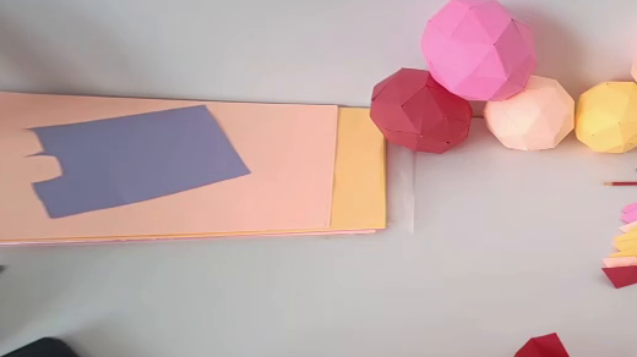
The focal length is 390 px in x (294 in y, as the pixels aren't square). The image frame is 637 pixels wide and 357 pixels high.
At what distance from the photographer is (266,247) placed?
0.394 metres

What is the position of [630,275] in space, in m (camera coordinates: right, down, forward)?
(0.239, 0.095, 0.260)

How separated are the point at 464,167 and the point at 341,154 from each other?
0.392 feet

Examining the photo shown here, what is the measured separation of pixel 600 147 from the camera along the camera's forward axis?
37.0 cm

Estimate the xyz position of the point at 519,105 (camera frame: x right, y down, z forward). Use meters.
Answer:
(0.170, -0.102, 0.374)

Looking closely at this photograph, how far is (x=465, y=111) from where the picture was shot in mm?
398

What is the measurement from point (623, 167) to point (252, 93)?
403 mm

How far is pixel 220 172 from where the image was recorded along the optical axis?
0.464 meters

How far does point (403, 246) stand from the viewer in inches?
14.30

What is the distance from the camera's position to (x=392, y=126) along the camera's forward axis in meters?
0.413

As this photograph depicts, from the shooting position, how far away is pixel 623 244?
291 mm

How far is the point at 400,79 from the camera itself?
408 mm

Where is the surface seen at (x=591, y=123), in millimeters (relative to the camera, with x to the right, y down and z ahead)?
(251, -94, 369)

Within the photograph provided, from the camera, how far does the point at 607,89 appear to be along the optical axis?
360mm

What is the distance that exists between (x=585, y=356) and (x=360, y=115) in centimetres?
40.2
